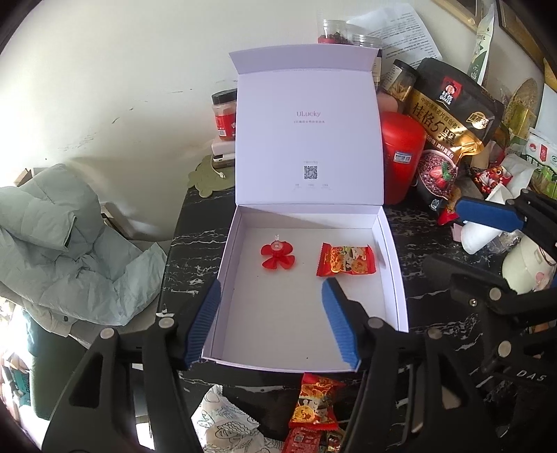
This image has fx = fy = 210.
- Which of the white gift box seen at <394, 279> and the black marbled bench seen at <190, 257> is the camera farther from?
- the black marbled bench
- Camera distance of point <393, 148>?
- 0.273 m
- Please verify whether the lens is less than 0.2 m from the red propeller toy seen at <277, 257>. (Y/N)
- N
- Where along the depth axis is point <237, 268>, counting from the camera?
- 0.310 m
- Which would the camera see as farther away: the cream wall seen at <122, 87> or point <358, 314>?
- the cream wall seen at <122, 87>
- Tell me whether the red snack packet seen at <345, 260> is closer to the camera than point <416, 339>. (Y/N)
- N
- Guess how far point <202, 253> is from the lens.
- 0.342 m
